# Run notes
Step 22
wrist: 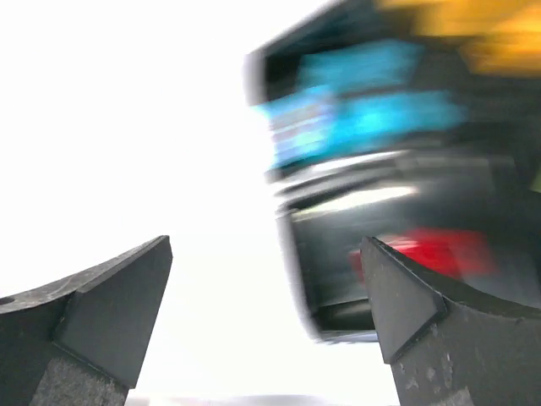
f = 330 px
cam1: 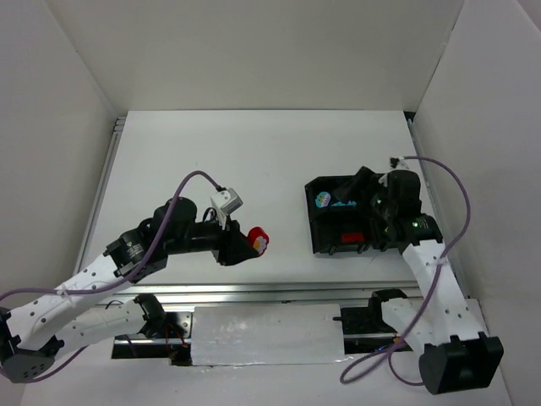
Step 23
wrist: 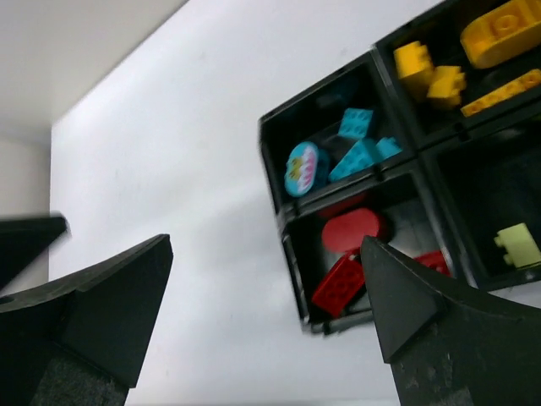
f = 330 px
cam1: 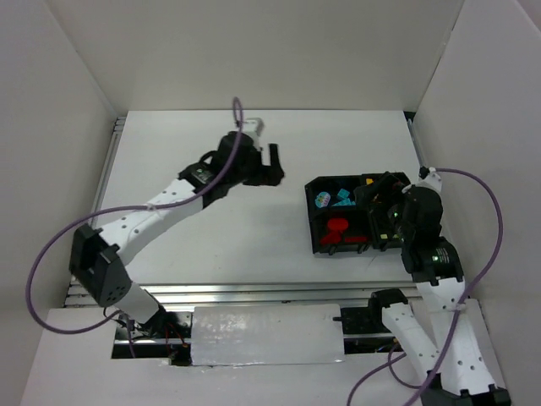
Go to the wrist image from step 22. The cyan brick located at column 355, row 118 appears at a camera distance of 27.9 centimetres.
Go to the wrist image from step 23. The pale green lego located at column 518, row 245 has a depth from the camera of 26.4 centimetres.
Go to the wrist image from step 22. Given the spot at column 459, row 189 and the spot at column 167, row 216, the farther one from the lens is the spot at column 167, row 216.
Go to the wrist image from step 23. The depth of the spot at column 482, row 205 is 30.8 centimetres.
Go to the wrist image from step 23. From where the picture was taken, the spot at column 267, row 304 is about 43.0 centimetres away.
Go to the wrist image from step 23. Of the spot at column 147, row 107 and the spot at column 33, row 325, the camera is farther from the spot at column 147, row 107.
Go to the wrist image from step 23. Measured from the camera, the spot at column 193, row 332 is 49.5 centimetres away.
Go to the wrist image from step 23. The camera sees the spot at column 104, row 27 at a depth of 66.1 centimetres.
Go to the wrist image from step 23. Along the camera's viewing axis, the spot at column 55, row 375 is 7.3 centimetres out.
